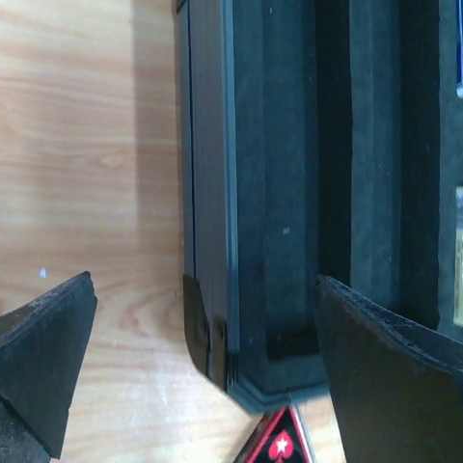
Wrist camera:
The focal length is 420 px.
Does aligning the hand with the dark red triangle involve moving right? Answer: yes
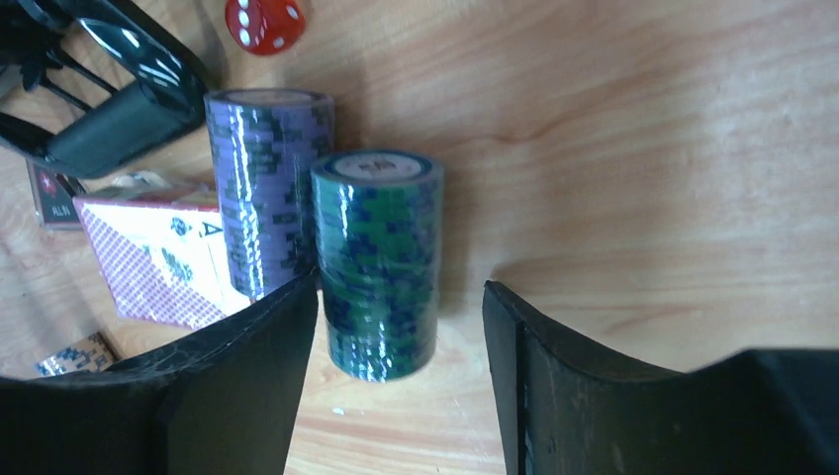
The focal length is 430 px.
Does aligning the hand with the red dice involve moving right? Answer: no
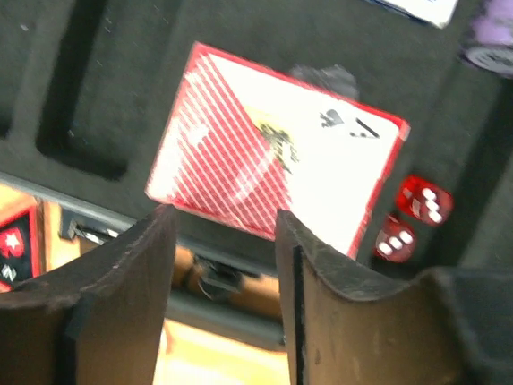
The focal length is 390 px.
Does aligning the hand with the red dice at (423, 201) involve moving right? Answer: yes
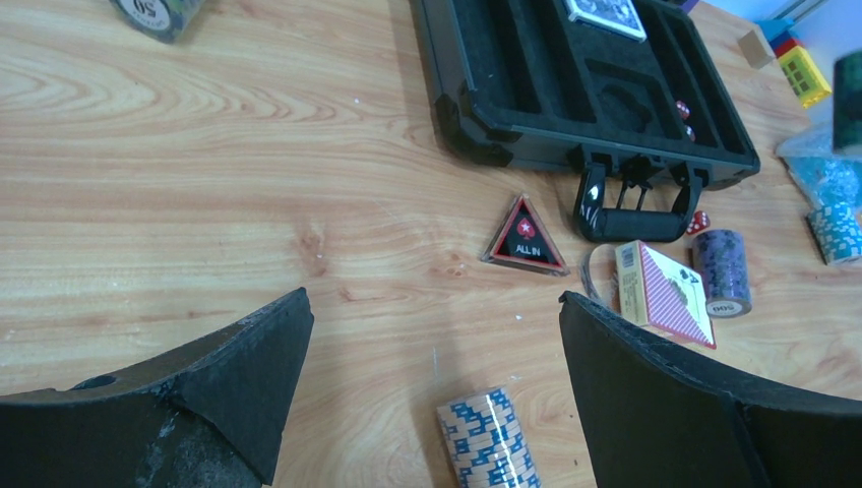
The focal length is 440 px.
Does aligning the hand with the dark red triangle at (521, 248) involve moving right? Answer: yes
